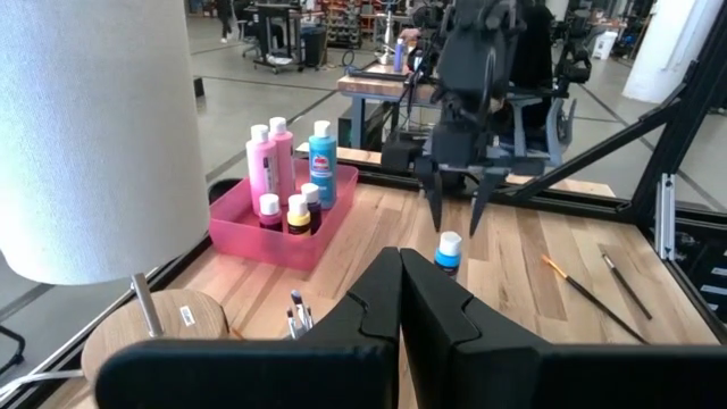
Q: How far is the pink tray at 274,241 from me, looking through this camera? In centimeters, please.
A: ~53.6 cm.
Q: In this picture, how far from the camera is the spot at pixel 661,208? In centimeters, please.
A: ~64.3 cm.
Q: Measure how far the pink tray at 274,241 and the taller teal bottle at 320,161 are from each other. In centimeters, please.
A: ~18.7 cm.
Q: need distance the spot at pixel 350,136 to the spot at pixel 381,359
In centimeters, please.
A: ~219.9 cm.
Q: camera distance: the taller teal bottle at 320,161 less than the spot at pixel 155,259?
A: No.
Q: Tell me the distance from the camera to the spot at pixel 637,213. In centimeters, please.
A: ~69.3 cm.
Q: Estimate the camera's range to the spot at pixel 198,51. In centimeters, please.
A: ~580.0 cm.
